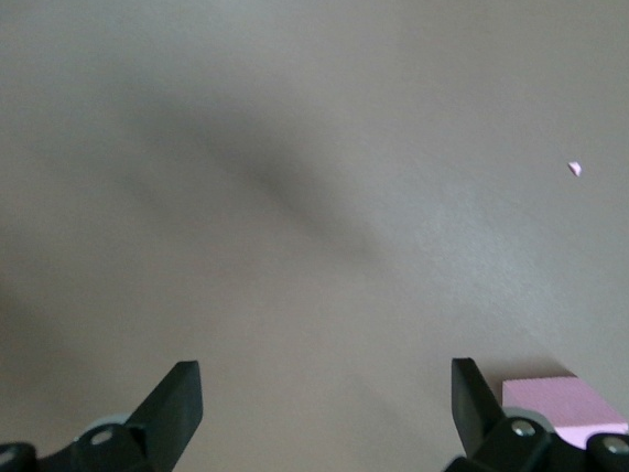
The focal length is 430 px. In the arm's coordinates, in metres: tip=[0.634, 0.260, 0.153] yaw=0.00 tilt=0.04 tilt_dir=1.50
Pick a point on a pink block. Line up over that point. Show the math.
Pink block: at (578, 414)
Going straight down, the gripper lands at: (338, 272)
Error right in the image ≈ 0.160 m
Error up in the image ≈ -0.088 m
Image right, in the arm's axes = (cos(yaw), sin(yaw)) = (cos(0.00), sin(0.00)) = (1.000, 0.000)
Image up, in the arm's axes = (-sin(yaw), cos(yaw)) = (0.000, 1.000)
Move = error right · image right + error up · image up = 0.160 · (1.000, 0.000) + (-0.088) · (0.000, 1.000) = (0.160, -0.088) m
Goal = tip + move = (0.634, 0.260) + (0.160, -0.088) = (0.794, 0.172) m
Length of the move = √(0.160² + (-0.088)²) = 0.183 m
Already lined up (within 0.02 m)? 0.183 ≥ 0.02, so no
